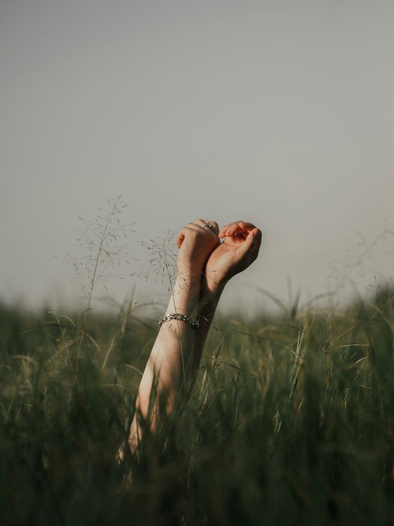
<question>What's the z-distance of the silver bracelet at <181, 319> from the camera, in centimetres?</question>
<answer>Looks like 122.6 cm.</answer>
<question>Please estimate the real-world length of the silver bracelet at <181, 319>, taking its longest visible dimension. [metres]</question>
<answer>Somewhere around 0.063 m.</answer>
